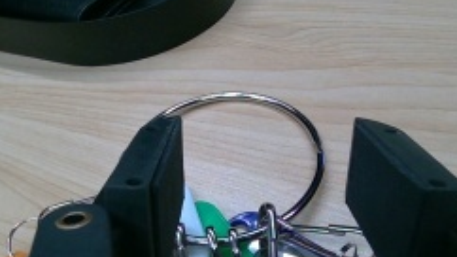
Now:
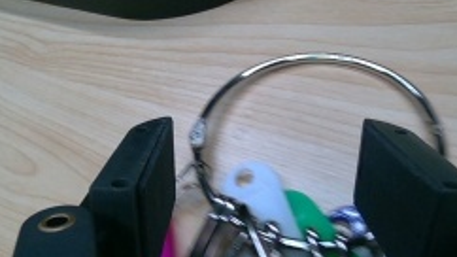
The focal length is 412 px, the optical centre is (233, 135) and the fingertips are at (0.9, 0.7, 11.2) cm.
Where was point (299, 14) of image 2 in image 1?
[221, 61]
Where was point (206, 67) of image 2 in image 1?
[140, 105]
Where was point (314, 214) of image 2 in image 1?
[218, 219]
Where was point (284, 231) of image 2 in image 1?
[189, 231]
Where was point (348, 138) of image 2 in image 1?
[251, 160]
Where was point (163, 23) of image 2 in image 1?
[106, 69]
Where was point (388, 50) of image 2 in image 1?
[289, 89]
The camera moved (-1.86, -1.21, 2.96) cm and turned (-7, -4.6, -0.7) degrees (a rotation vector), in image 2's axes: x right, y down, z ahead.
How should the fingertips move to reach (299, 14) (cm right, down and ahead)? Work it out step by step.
In image 1: (221, 61)
Lens distortion: small
With the camera's turn undone = (221, 61) rotated by (7, 4.6, 0.7) degrees = (256, 8)
Disparity in x = 256 - 299 = -43 px
Pixels from centre = 256 - 233 = 23 px
Depth = (focal length * move right - pixels from centre * move ahead) / disparity = (412 * (-1.86) - 23 * 2.96) / (-43) = (-766.32 - 68.08) / (-43) = -834.4 / (-43) = 19.4 cm
Right of the camera = (x - centre x) * depth / focal length = (299 - 233) * 19.4 / 412 = 3.1 cm
Down from the camera = (y - centre y) * depth / focal length = (14 - 135) * 19.4 / 412 = -5.7 cm
Offset = (right, down, depth) - fingertips = (3.1, -5.7, 19.4) - (0.9, 0.7, 11.2) = (2.2, -6.4, 8.2) cm
Between the fingers? no
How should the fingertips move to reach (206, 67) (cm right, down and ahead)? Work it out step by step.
In image 1: (140, 105)
Lens distortion: small
With the camera's turn undone = (140, 105) rotated by (7, 4.6, 0.7) degrees = (174, 54)
Disparity in x = 174 - 206 = -32 px
Pixels from centre = 174 - 233 = -59 px
Depth = (focal length * move right - pixels from centre * move ahead) / disparity = (412 * (-1.86) - (-59) * 2.96) / (-32) = (-766.32 - (-174.64)) / (-32) = -591.68 / (-32) = 18.5 cm
Right of the camera = (x - centre x) * depth / focal length = (206 - 233) * 18.5 / 412 = -1.2 cm
Down from the camera = (y - centre y) * depth / focal length = (67 - 135) * 18.5 / 412 = -3.1 cm
Offset = (right, down, depth) - fingertips = (-1.2, -3.1, 18.5) - (0.9, 0.7, 11.2) = (-2.1, -3.8, 7.3) cm
Between the fingers? no
